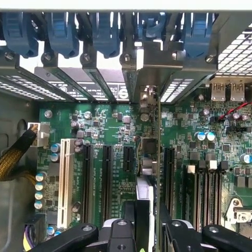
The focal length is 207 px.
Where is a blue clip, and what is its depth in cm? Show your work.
Location: (104, 31)
Edge pixels: (93, 36), (118, 34)
Span in pixels = √((118 − 93)² + (36 − 34)²) = 25 px
Real span ≈ 1.2 cm
Distance = focal length × real span ÷ span in pixels = 207 × 1.2 ÷ 25 = 9.9 cm
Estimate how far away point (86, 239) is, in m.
0.094
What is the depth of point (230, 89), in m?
0.194
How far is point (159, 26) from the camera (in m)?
0.095
